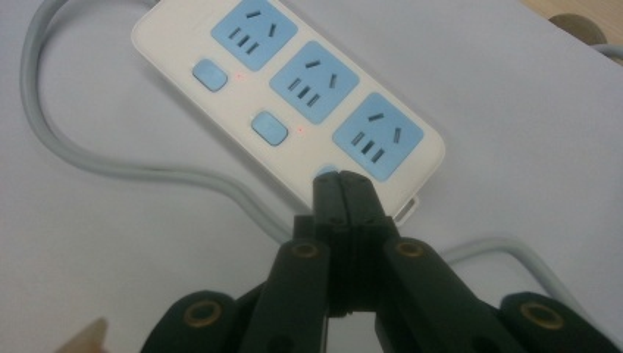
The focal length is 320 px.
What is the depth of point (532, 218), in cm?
18.3
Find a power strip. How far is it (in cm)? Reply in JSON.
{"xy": [293, 99], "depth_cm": 16.1}
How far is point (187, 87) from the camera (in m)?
0.163
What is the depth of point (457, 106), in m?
0.193
